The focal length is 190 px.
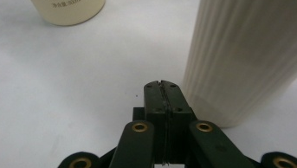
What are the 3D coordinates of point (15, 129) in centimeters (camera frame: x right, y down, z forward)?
(-10.5, 3.6, 14.4)

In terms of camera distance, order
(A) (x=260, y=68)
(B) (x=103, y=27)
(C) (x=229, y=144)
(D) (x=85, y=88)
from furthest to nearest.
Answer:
(B) (x=103, y=27) → (D) (x=85, y=88) → (A) (x=260, y=68) → (C) (x=229, y=144)

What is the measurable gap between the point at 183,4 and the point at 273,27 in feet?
0.527

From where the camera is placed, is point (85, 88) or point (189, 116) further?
point (85, 88)

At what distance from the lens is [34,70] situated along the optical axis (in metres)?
0.174

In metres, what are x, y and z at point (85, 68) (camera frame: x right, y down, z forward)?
(-0.058, -0.014, 0.172)

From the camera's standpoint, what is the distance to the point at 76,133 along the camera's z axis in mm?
140

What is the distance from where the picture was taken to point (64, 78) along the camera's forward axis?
16.7cm

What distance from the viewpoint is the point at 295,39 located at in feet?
0.229

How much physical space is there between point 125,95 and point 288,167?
0.383 ft

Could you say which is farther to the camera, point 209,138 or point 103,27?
point 103,27

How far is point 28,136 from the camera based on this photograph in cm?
14.0

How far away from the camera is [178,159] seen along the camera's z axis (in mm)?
80

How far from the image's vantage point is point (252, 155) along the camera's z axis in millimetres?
127

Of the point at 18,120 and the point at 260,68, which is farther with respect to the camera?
the point at 18,120

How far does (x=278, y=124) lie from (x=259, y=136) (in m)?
0.018

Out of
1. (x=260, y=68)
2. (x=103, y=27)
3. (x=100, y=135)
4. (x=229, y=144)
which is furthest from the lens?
(x=103, y=27)

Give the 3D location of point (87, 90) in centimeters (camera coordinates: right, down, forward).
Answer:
(-5.3, 0.6, 16.0)

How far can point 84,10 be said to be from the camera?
0.194m

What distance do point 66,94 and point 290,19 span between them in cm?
15.4

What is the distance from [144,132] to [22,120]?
0.128 meters

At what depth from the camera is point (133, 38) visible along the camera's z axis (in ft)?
0.620
